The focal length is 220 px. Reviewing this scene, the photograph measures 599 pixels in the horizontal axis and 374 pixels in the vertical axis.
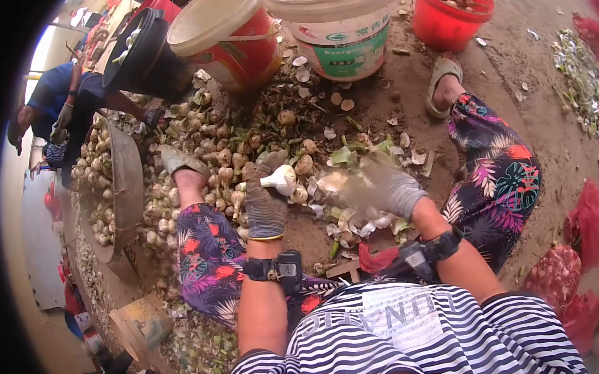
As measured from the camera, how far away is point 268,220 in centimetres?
35.1

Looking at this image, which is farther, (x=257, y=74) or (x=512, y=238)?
(x=257, y=74)

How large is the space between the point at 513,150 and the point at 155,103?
4.624ft

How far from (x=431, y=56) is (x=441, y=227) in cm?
63.5

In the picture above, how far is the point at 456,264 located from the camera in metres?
0.255

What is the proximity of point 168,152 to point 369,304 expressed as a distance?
75.0cm

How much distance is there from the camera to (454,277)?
0.254m

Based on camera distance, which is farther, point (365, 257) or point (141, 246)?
point (141, 246)

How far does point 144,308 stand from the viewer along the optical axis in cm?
85.8

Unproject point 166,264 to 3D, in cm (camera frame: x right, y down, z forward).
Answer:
(-65.1, 34.4, 87.2)

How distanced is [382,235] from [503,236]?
411mm

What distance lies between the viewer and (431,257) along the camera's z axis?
0.282 metres

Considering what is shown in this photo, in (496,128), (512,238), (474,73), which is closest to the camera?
(512,238)

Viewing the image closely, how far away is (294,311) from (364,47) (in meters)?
0.636

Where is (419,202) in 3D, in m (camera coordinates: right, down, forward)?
(0.182, 0.021, 0.301)

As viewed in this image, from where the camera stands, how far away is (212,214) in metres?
0.612

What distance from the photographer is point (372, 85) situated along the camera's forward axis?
0.631 meters

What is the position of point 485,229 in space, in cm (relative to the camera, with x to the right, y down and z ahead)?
(29.0, 6.3, 25.2)

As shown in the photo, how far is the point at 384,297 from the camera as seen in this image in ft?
0.869

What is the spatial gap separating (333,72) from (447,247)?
0.550 meters

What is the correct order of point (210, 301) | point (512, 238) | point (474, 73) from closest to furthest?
point (512, 238)
point (210, 301)
point (474, 73)

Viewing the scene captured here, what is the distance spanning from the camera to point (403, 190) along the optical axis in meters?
0.318

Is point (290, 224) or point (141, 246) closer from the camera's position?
point (290, 224)
